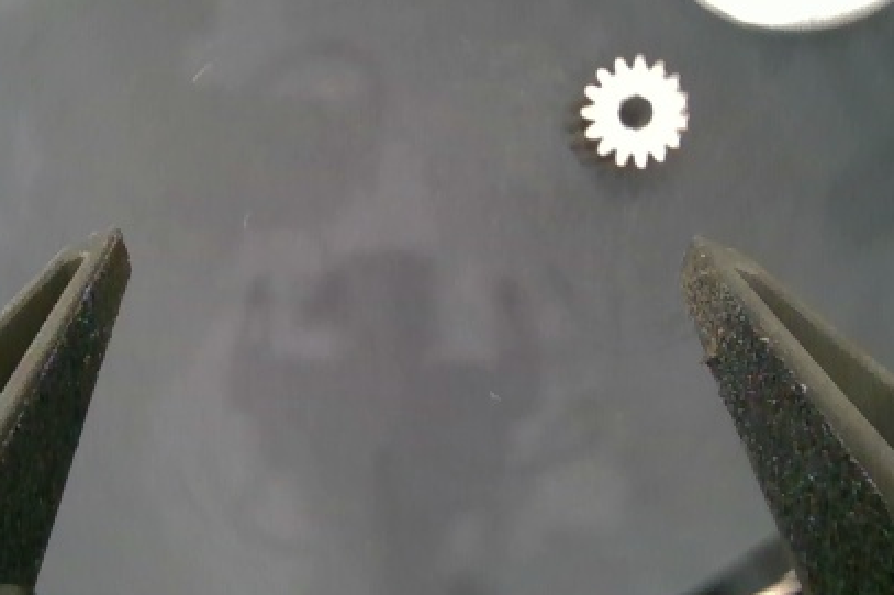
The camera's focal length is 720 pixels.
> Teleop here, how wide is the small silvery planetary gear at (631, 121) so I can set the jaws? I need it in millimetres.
42 mm
